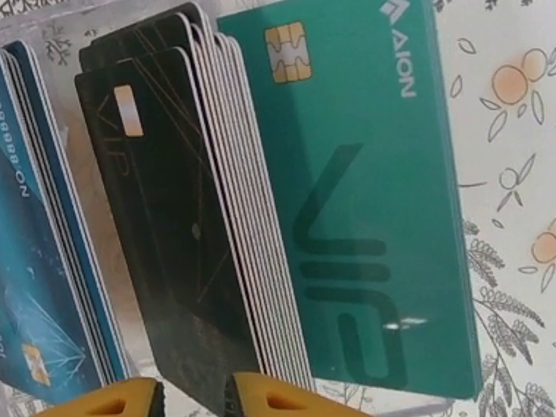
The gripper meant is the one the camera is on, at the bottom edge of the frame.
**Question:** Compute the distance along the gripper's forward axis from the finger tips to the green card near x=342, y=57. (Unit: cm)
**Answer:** Looks like 3.8 centimetres.

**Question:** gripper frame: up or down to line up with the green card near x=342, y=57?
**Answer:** It's up in the gripper's frame.

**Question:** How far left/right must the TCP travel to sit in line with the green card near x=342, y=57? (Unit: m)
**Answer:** Something like 0.027 metres right.

